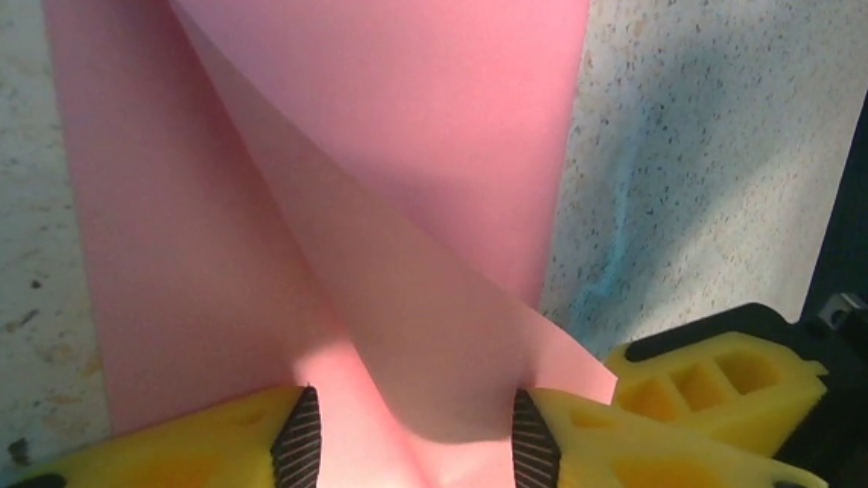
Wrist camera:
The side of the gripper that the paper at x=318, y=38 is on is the left.
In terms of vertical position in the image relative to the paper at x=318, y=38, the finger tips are further down.
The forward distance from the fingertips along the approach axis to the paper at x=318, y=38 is 12 mm.
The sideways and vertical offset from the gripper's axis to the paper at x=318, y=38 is 13 mm left and 56 mm up.
